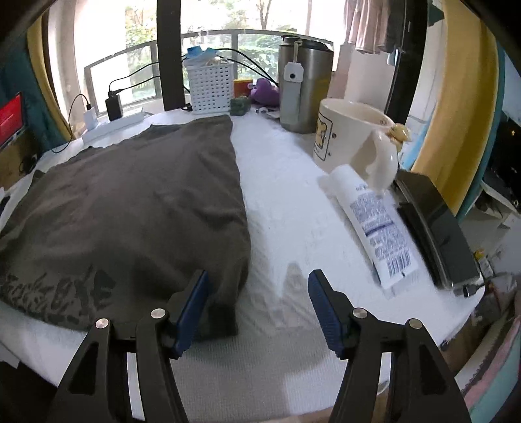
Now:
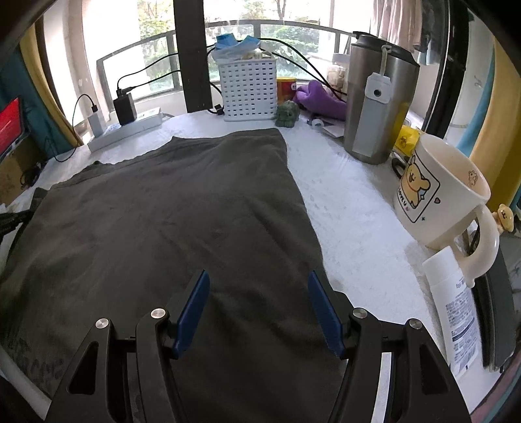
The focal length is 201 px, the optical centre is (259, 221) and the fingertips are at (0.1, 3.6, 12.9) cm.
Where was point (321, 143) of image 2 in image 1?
[262, 123]
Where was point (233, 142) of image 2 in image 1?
[193, 124]
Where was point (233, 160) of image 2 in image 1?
[191, 136]
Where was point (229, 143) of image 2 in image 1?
[190, 125]
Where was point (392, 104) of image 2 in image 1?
[311, 83]
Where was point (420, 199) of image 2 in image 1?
[323, 139]
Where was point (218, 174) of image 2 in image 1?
[179, 146]
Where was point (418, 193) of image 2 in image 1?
[321, 136]
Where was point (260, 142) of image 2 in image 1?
[213, 123]
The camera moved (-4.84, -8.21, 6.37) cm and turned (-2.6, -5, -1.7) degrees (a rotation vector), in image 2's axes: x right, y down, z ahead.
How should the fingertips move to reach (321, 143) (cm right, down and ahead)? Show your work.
Same point in image 1: (262, 123)
Lens distortion: too large to triangulate
Depth ≈ 26.1 cm
Right of the camera ≈ 8.9 cm
Down from the camera ≈ -11.1 cm
Offset = (right, down, depth) - fingertips = (8.9, -11.1, 26.1) - (0.1, 3.6, 12.9) = (8.8, -14.7, 13.2) cm
Would closing now pinch that exact spot? no
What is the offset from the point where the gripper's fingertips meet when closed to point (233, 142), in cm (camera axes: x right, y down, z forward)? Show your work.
Same point in image 1: (193, 124)
Lens distortion: too large to triangulate
Depth ≈ 23.8 cm
Right of the camera ≈ -3.3 cm
Down from the camera ≈ -10.1 cm
Offset = (right, down, depth) - fingertips = (-3.3, -10.1, 23.8) - (0.1, 3.6, 12.9) = (-3.4, -13.7, 10.9) cm
Would closing now pinch that exact spot? no
